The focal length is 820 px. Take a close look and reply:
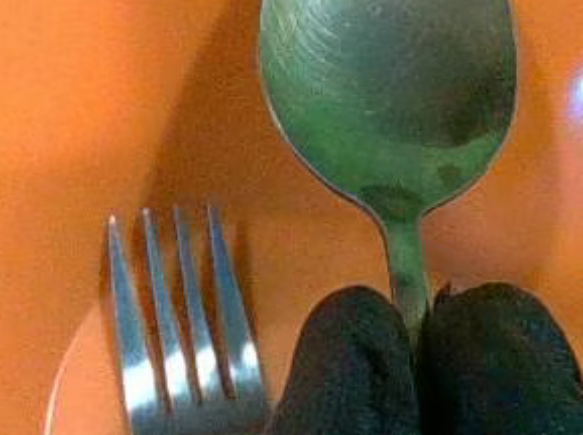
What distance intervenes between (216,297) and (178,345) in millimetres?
11

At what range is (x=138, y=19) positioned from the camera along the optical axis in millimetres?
141

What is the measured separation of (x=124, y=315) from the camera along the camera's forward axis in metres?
0.150

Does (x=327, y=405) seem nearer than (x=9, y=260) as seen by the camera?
Yes

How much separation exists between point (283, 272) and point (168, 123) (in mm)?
35

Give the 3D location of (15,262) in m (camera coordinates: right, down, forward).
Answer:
(-0.047, 0.008, 0.146)

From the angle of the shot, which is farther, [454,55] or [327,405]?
[454,55]

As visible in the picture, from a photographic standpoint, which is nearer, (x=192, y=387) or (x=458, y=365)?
(x=458, y=365)

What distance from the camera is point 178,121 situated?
15.0 cm

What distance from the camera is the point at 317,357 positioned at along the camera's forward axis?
80 mm

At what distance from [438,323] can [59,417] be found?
3.29 inches

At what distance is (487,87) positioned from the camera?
12.4 centimetres

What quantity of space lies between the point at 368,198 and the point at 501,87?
2.7cm

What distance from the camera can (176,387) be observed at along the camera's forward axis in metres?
0.146

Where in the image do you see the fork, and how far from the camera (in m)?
(182,373), 0.147 m

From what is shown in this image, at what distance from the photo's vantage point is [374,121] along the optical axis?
0.123 meters

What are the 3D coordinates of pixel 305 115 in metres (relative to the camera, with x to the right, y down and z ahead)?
(0.002, -0.015, 0.126)

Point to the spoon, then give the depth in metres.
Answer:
(386, 33), 0.123 metres

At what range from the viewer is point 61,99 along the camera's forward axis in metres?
0.143
